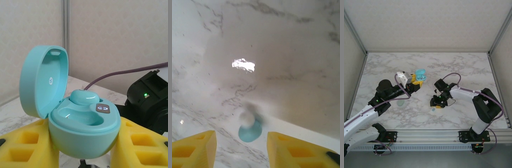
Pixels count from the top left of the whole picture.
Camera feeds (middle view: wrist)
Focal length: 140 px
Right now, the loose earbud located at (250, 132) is two centimetres from the gripper tips.
